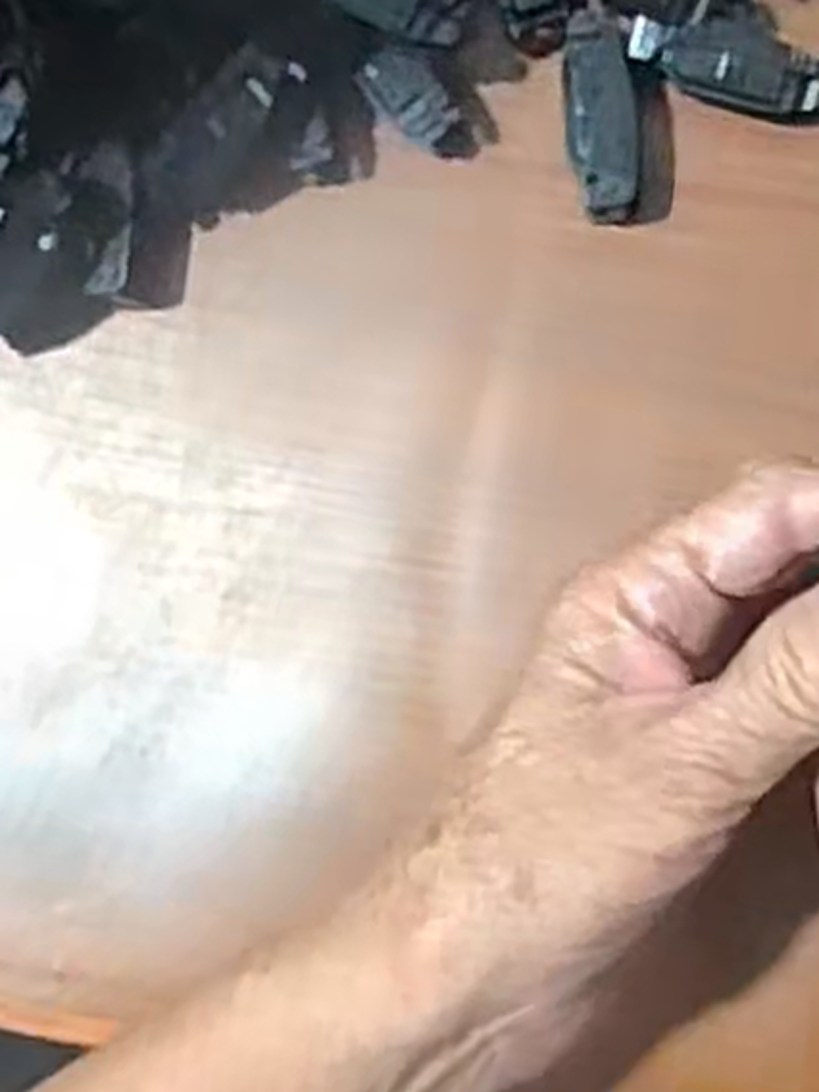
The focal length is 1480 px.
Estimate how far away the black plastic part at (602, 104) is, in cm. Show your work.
Edge pixels: (595, 7), (610, 228)
Real size ≈ 5.4 cm
Size in pixels = √((610 − 595)² + (228 − 7)²) = 222 px
Distance from the camera = focal length × real size ÷ size in pixels = 1480 × 5.4 ÷ 222 = 36.0 cm
